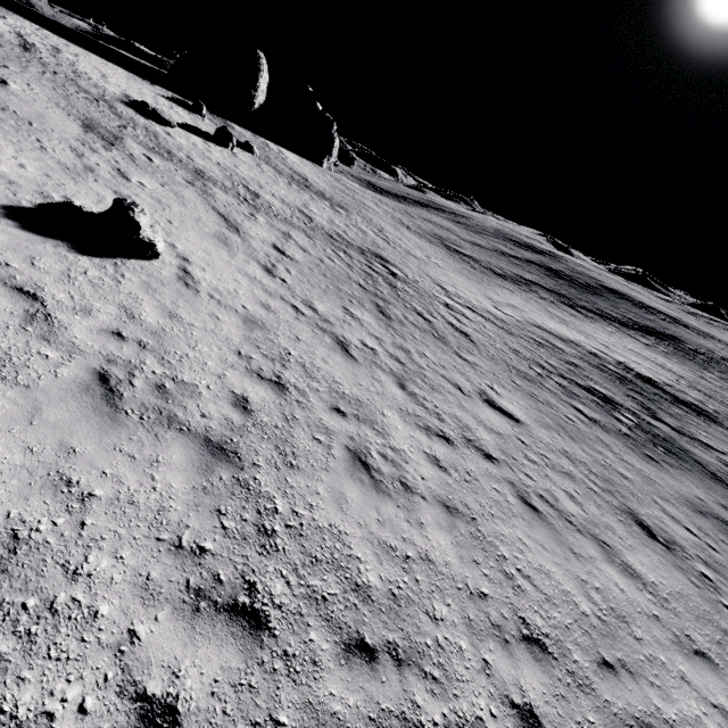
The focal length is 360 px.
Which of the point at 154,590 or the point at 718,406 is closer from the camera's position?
the point at 154,590

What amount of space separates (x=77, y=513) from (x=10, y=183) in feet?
27.9

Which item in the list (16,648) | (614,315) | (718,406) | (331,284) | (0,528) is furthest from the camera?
(614,315)

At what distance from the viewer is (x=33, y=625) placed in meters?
3.00

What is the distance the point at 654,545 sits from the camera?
352 inches

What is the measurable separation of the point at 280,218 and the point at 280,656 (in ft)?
59.7

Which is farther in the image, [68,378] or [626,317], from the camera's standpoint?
[626,317]

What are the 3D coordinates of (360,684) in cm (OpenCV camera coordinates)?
(-4, 335, 381)

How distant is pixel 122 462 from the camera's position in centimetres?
443

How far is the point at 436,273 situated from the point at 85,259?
2288 centimetres

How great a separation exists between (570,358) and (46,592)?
23663 mm

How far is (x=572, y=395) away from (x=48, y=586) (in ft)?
57.9

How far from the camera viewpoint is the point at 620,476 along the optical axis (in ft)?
37.2

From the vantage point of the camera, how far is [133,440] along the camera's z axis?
4.73 metres

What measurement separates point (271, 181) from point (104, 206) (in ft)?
59.4

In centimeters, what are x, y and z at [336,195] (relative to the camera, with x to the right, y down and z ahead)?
(-278, -1684, 3628)

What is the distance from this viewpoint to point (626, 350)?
29234 mm

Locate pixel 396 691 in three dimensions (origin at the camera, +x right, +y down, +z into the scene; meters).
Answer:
(0.35, 3.52, 3.92)

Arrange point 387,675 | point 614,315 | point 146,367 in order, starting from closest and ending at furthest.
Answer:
point 387,675, point 146,367, point 614,315

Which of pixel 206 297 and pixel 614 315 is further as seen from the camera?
pixel 614 315

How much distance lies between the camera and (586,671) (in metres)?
5.23

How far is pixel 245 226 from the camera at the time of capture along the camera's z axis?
46.9 ft

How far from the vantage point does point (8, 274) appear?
5.89m
